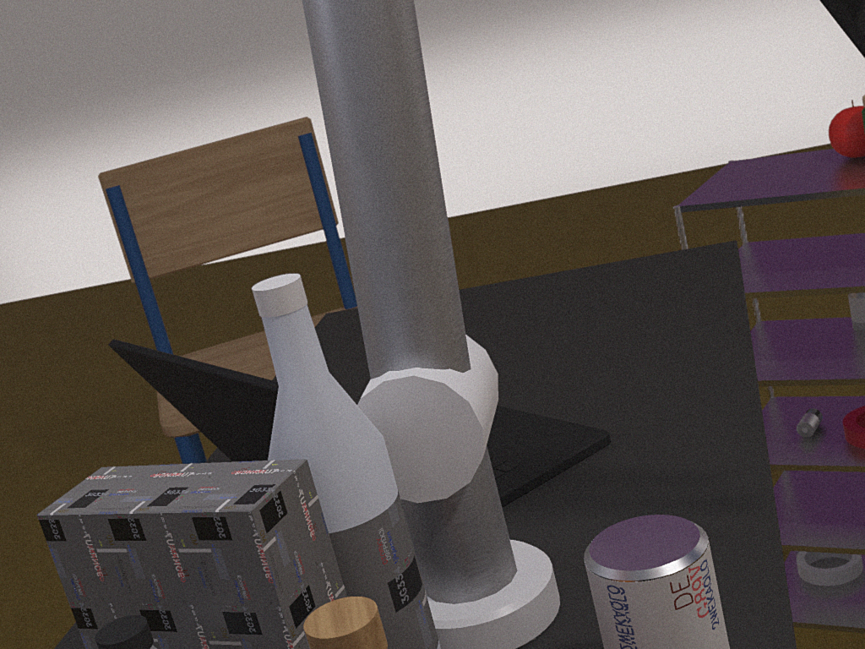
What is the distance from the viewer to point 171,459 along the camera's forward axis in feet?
10.952

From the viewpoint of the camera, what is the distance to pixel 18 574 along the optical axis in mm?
2862

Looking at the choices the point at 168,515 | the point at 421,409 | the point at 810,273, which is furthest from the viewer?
the point at 810,273

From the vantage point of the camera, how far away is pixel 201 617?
0.740 m

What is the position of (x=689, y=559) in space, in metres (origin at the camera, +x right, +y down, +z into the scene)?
(0.147, 0.134, 0.723)

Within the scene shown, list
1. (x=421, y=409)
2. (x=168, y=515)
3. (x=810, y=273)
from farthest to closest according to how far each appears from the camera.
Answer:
(x=810, y=273) → (x=421, y=409) → (x=168, y=515)

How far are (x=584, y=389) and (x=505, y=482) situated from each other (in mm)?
230

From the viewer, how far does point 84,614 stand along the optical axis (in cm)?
78.1

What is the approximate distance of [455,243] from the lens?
15.979 feet

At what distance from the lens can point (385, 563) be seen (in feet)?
2.572

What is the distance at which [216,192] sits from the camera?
2454mm

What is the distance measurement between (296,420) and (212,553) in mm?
96

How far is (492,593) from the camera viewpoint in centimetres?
88.5

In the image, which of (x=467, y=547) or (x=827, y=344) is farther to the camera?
(x=827, y=344)

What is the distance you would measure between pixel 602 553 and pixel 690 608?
0.195 ft

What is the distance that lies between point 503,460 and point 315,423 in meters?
0.419

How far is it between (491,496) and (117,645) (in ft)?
0.929

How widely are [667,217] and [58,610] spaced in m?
2.637

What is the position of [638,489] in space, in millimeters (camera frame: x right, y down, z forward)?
(173, 139, 1064)

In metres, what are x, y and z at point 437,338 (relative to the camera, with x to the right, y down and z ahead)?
(0.003, 0.009, 0.830)

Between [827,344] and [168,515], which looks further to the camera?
[827,344]

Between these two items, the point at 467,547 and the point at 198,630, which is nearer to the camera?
the point at 198,630

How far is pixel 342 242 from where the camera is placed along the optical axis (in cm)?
537.3
